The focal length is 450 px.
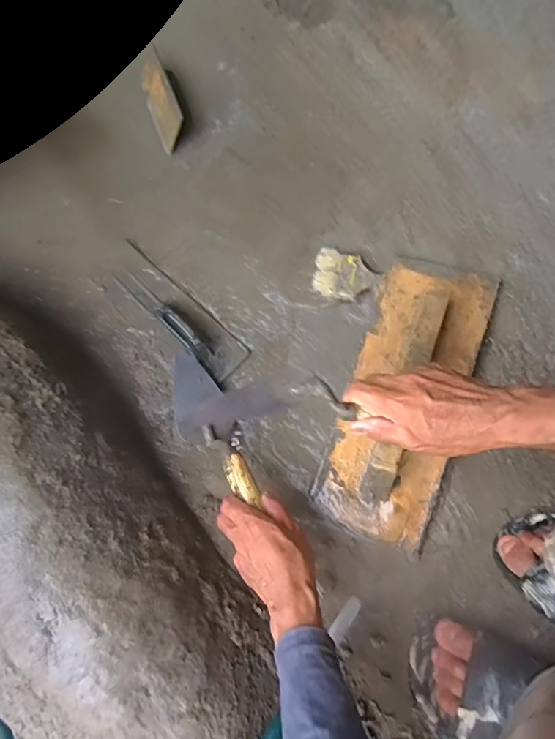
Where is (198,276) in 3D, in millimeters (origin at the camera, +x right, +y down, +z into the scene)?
(-126, -148, 724)

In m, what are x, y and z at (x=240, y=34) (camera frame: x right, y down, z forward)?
(-0.065, -0.593, 0.804)

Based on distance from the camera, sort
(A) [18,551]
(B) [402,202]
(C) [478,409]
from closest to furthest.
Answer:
1. (C) [478,409]
2. (A) [18,551]
3. (B) [402,202]

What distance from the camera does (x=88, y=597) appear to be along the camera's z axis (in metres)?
0.466

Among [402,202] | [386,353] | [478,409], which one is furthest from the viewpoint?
[402,202]

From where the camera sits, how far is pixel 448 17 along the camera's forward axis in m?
0.692

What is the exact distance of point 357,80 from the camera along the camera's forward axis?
759mm

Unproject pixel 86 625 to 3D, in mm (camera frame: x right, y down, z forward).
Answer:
(-195, 261, 458)

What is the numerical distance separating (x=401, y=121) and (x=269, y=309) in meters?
0.376

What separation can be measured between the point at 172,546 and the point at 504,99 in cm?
77.7

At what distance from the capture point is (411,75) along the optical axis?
2.395ft

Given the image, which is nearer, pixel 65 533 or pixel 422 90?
pixel 65 533

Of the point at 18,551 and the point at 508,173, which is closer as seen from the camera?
the point at 18,551

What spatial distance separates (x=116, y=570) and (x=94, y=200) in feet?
1.928

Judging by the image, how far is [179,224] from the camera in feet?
2.451

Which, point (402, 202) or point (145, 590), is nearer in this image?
point (145, 590)

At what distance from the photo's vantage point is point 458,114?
2.277 ft

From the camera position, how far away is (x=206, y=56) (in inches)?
31.45

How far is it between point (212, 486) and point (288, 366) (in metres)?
0.211

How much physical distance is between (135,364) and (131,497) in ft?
0.716

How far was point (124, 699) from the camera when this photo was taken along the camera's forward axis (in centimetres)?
44.3

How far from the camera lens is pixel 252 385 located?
68.7 centimetres

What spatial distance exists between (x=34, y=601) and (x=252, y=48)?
2.948ft
